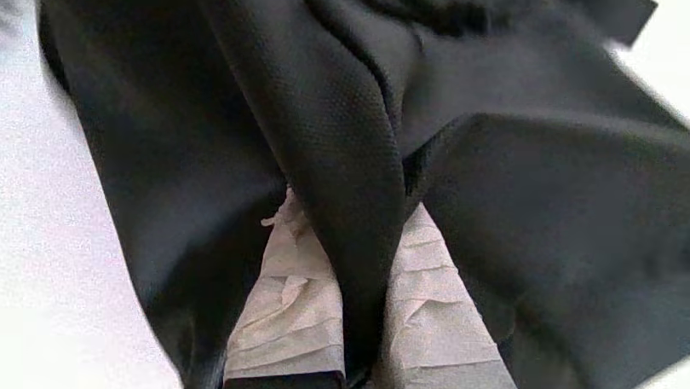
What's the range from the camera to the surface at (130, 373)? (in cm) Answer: 25.9 centimeters
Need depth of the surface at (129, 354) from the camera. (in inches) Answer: 10.3 inches
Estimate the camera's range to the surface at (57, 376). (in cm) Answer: 24.5 centimeters
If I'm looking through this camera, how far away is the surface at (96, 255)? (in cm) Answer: 27.9 centimeters
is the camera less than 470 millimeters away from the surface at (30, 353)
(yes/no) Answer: Yes
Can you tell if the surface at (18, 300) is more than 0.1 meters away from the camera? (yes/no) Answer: Yes
